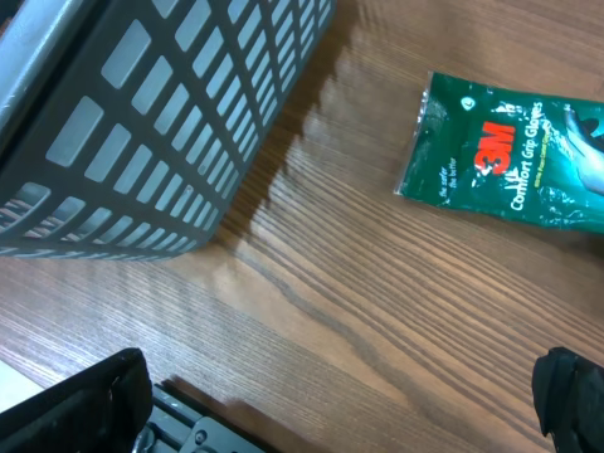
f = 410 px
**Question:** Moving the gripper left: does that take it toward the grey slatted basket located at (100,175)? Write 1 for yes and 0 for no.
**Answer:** 1

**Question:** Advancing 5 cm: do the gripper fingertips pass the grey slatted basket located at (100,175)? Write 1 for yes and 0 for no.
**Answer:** 0

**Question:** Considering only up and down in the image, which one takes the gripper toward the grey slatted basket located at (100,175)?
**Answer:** Up

